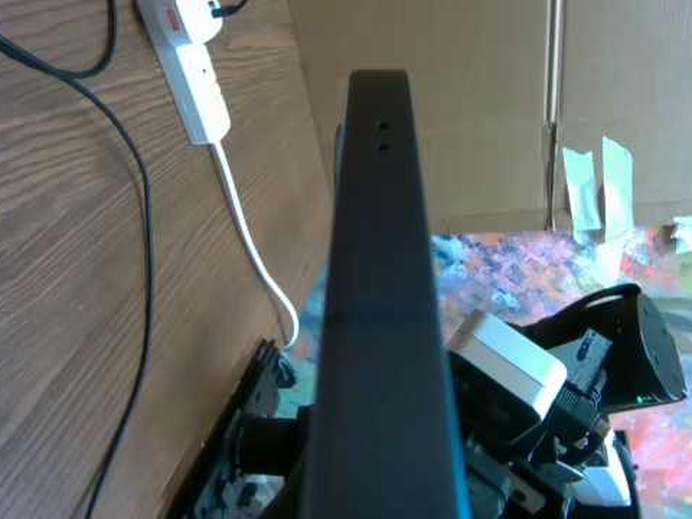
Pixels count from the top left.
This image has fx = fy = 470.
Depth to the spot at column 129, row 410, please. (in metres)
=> 0.426
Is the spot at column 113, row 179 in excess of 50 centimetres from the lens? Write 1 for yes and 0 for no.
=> 0
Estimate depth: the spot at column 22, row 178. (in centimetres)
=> 34.1
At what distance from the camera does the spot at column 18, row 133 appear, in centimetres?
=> 34.0
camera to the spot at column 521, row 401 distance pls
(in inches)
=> 6.4
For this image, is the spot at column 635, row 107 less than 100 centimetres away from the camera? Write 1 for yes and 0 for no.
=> 1
